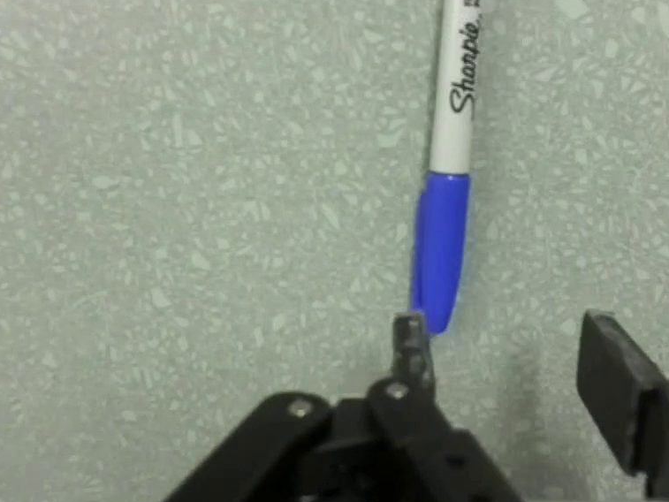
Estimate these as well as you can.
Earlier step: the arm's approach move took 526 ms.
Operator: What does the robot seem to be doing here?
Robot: It seems to be reaching toward a marker, perhaps to pick it up.
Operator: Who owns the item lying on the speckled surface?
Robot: Can't tell from the photo.
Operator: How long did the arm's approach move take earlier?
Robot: The approach move took 526 ms.
Operator: Depth estimate for the spot at [51, 3], please.
Robot: Roughly 22.0 cm.
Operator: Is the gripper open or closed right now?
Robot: The gripper is open, with a gap between its fingers.
